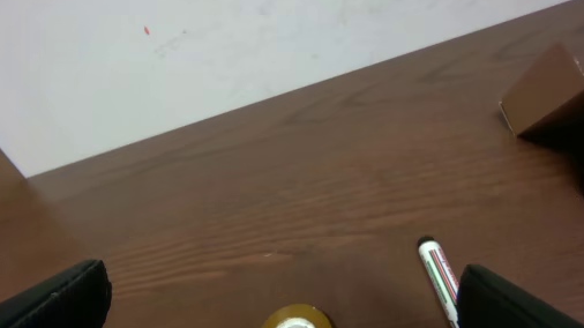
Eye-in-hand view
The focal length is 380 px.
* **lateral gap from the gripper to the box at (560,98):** 20.2 centimeters right
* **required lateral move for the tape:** right
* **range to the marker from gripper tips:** 19.1 centimeters
